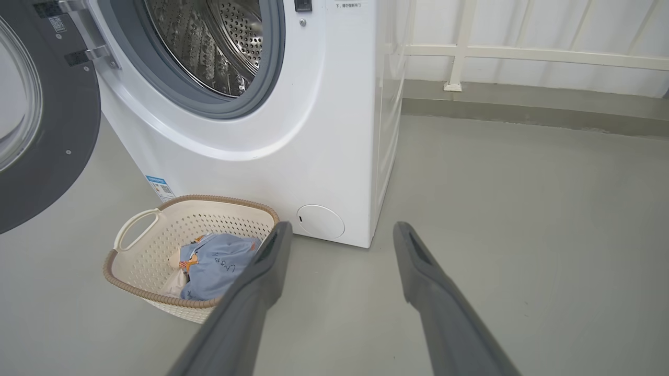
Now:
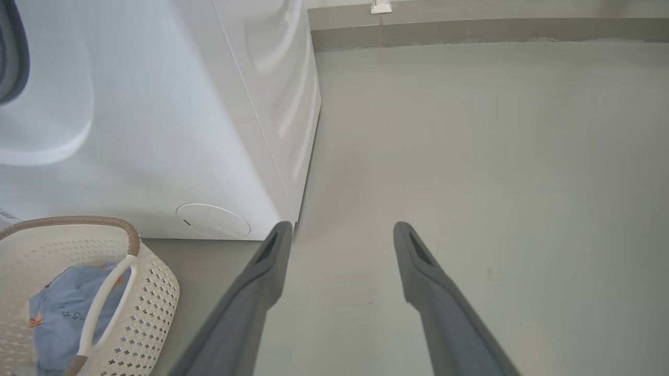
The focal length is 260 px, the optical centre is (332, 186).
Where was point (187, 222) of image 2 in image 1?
[300, 219]
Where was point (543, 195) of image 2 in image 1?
[580, 255]
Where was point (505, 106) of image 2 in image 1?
[554, 180]
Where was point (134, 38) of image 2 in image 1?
[344, 107]
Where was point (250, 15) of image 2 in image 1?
[388, 97]
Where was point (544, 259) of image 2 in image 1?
[574, 303]
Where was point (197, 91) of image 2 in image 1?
[363, 137]
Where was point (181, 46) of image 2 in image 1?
[367, 114]
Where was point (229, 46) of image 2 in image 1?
[381, 115]
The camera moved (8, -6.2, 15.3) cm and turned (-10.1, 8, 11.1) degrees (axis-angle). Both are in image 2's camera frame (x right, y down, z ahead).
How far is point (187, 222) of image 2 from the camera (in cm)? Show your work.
Match in image 1: (300, 219)
Lens distortion: small
With the camera's turn undone = (300, 219) rotated by (10.1, -8, -11.1) degrees = (266, 183)
Disparity in x = 266 - 187 = 79 px
Pixels from centre = 266 - 332 = -66 px
Depth = (focal length * move right - pixels from centre * move ahead) / disparity = (260 * 8 - (-66) * 15.3) / 79 = (2080 - (-1009.8)) / 79 = 3089.8 / 79 = 39.1 cm
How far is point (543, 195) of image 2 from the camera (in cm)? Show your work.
Match in image 1: (580, 255)
Lens distortion: too large to triangulate
Depth by eye ≈ 43.3 cm
